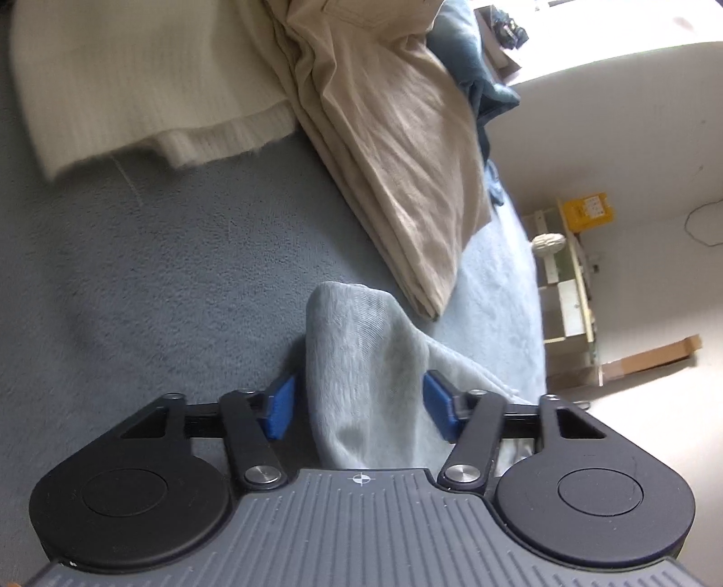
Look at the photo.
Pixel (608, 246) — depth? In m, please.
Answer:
1.727m
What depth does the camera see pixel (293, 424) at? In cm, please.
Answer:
16.0cm
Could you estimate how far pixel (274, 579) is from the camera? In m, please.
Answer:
0.036m
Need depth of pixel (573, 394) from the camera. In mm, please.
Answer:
1551mm
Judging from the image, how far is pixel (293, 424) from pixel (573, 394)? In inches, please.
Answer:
74.7in
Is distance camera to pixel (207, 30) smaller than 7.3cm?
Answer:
No
